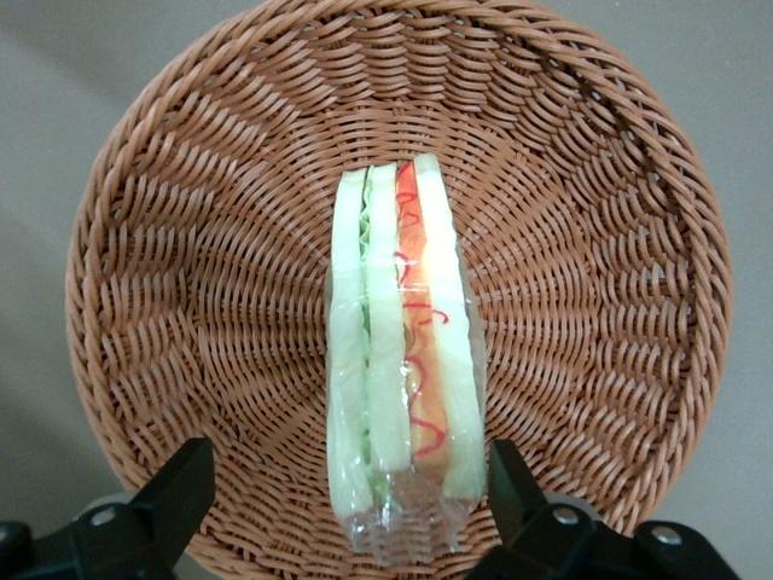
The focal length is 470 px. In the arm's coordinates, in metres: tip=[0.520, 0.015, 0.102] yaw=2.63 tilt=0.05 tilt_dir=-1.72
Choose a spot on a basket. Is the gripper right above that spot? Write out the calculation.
Basket: at (586, 214)
Going straight down, the gripper lands at: (355, 446)
Gap right in the image ≈ 0.112 m
Gap up in the image ≈ 0.083 m
Image right, in the arm's axes = (cos(yaw), sin(yaw)) = (cos(2.63), sin(2.63)) = (-0.872, 0.490)
Image up, in the arm's axes = (-sin(yaw), cos(yaw)) = (-0.490, -0.872)
Move = gap right × image right + gap up × image up = 0.112 × (-0.872, 0.490) + 0.083 × (-0.490, -0.872) = (-0.138, -0.017) m
Goal = tip + move = (0.520, 0.015) + (-0.138, -0.017) = (0.382, -0.002) m
Length of the move = √((-0.138)² + (-0.017)²) = 0.139 m
Lined up (within 0.02 m)? 0.139 ≥ 0.02, so no
